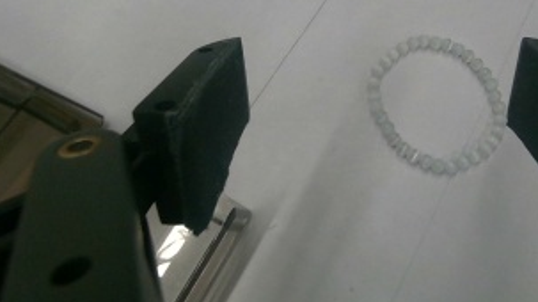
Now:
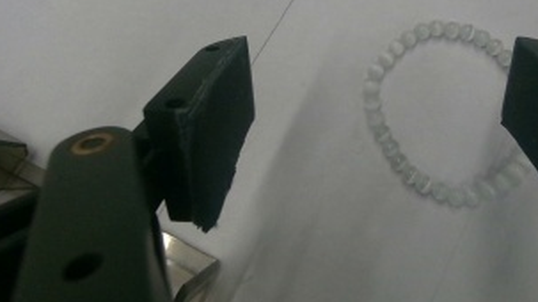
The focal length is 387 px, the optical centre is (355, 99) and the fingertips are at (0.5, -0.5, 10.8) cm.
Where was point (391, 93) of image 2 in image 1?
[388, 87]
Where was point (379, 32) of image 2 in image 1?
[380, 42]
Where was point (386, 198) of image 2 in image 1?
[382, 166]
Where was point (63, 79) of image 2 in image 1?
[132, 69]
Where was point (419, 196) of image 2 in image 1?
[409, 164]
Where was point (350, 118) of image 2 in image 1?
[356, 105]
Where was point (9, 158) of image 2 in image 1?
[91, 126]
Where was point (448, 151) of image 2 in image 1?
[432, 132]
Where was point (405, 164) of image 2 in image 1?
[398, 140]
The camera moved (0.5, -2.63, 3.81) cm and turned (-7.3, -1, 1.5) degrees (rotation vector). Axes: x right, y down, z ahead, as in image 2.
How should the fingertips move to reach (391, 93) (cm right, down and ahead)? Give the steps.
In image 1: (388, 87)
Lens distortion: small
With the camera's turn undone = (388, 87) rotated by (7.3, 1, -1.5) degrees = (394, 36)
Disparity in y = 36 - 93 = -57 px
Pixels from centre = 36 - 99 = -63 px
Depth = (focal length × move down - pixels from centre × move ahead) / disparity = (387 × (-2.63) - (-63) × 3.81) / (-57) = (-1017.81 - (-240.03)) / (-57) = -777.78 / (-57) = 13.6 cm
Right of the camera = (x - centre x) × depth / focal length = (391 - 355) × 13.6 / 387 = 1.3 cm
Down from the camera = (y - centre y) × depth / focal length = (93 - 99) × 13.6 / 387 = -0.2 cm
Offset = (right, down, depth) - fingertips = (1.3, -0.2, 13.6) - (0.5, -0.5, 10.8) = (0.8, 0.3, 2.8) cm
If I closed now, would that point be between the fingertips? no
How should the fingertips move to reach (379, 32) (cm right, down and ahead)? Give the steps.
In image 1: (380, 42)
Lens distortion: small
With the camera's turn undone = (380, 42) rotated by (7.3, 1, -1.5) degrees = (385, -10)
Disparity in y = -10 - 32 = -42 px
Pixels from centre = -10 - 99 = -109 px
Depth = (focal length × move down - pixels from centre × move ahead) / disparity = (387 × (-2.63) - (-109) × 3.81) / (-42) = (-1017.81 - (-415.29)) / (-42) = -602.52 / (-42) = 14.3 cm
Right of the camera = (x - centre x) × depth / focal length = (379 - 355) × 14.3 / 387 = 0.9 cm
Down from the camera = (y - centre y) × depth / focal length = (32 - 99) × 14.3 / 387 = -2.5 cm
Offset = (right, down, depth) - fingertips = (0.9, -2.5, 14.3) - (0.5, -0.5, 10.8) = (0.4, -2.0, 3.5) cm
If I closed now, would that point be between the fingertips? no
